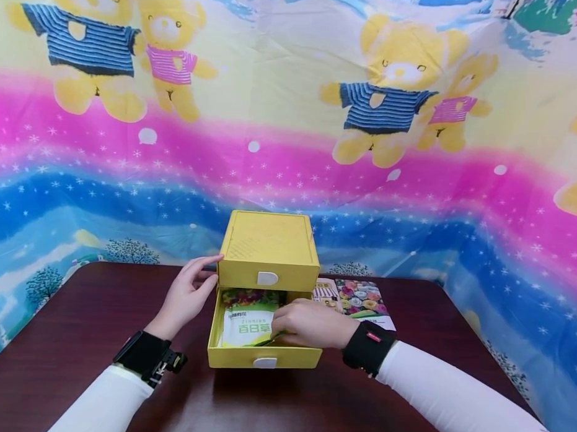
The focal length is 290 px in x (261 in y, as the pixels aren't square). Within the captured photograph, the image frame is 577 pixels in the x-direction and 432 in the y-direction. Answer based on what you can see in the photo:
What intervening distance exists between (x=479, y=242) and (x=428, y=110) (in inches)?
16.08

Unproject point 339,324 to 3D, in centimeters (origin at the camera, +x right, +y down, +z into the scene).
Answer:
(7.8, 18.8, 45.7)

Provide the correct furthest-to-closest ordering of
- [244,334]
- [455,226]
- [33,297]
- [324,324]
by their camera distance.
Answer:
[455,226] → [33,297] → [244,334] → [324,324]

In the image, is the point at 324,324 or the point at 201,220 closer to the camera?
the point at 324,324

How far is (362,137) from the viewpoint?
0.64 metres

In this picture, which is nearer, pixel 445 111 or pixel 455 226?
pixel 445 111

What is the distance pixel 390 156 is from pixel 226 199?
397mm

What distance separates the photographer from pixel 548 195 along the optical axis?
592mm

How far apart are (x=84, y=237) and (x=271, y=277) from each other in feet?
1.80

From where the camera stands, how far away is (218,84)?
56.0cm

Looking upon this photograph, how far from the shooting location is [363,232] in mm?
814

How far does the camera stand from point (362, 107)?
1.960ft

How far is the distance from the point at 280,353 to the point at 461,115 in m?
0.68

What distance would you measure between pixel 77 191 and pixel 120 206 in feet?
0.36

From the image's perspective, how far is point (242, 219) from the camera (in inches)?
25.85

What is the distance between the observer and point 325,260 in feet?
2.77

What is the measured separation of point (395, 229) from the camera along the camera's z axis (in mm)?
815

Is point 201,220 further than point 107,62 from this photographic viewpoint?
Yes

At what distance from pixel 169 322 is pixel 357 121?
541mm

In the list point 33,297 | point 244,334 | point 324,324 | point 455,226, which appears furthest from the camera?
point 455,226

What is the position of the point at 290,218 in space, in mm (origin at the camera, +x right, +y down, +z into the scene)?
(4, 6, 682)

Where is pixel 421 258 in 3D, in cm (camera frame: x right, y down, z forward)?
(38.9, 13.8, 86.7)

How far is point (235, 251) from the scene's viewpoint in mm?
552
